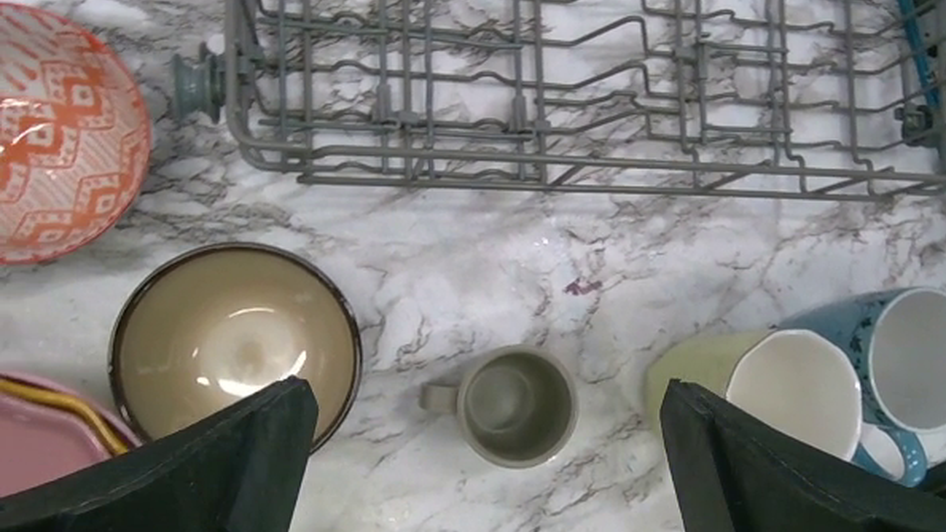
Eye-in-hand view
Prompt: Pushed sideways the long way to the frame's border, which border does the orange-patterned bowl at 75,133 hit, right or left?
Response: right

Prompt: To tow the orange-patterned bowl at 75,133 toward the nearer side edge of the picture, do you pull it left?
Response: yes

